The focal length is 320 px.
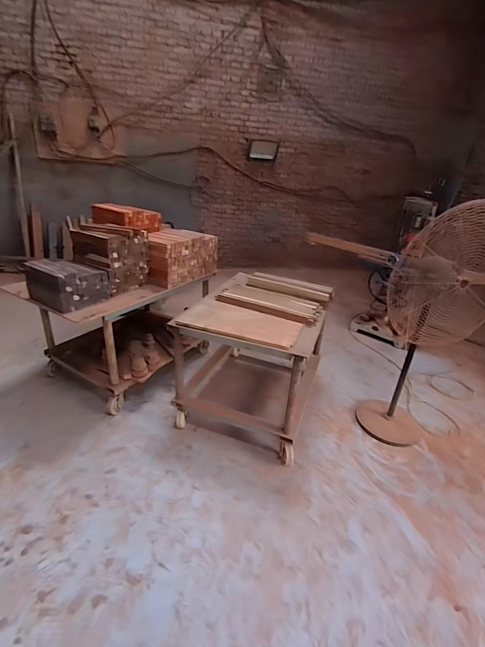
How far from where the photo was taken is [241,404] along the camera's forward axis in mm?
2222

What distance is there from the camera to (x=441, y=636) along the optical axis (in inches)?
45.63

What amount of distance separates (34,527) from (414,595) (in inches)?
62.11

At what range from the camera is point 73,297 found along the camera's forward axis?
5.394 feet

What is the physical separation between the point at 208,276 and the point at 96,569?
1759mm

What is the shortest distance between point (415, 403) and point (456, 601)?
135.2 cm

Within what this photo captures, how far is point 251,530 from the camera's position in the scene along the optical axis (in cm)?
140.8

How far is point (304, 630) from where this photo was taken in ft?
3.78

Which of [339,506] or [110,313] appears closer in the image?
[339,506]

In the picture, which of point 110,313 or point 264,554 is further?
point 110,313

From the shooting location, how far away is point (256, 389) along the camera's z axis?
2232 mm

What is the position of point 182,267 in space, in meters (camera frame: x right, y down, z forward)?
(-0.390, -0.362, 2.096)

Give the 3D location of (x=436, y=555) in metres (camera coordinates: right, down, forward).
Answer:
(0.846, 1.011, 1.404)

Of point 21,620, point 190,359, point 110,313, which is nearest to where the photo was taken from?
point 21,620

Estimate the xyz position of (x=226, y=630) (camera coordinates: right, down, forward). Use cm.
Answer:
(-5.1, 101.1, 106.3)

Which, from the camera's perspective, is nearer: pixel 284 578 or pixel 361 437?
pixel 284 578

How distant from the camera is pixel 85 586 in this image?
1214 millimetres

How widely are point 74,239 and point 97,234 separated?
217mm

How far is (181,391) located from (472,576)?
159.0cm

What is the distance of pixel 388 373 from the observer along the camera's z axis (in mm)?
2493

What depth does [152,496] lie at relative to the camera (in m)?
1.56

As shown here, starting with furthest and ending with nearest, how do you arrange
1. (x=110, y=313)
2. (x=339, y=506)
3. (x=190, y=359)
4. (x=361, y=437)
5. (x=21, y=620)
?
(x=190, y=359), (x=361, y=437), (x=110, y=313), (x=339, y=506), (x=21, y=620)

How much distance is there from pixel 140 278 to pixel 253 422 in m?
1.12
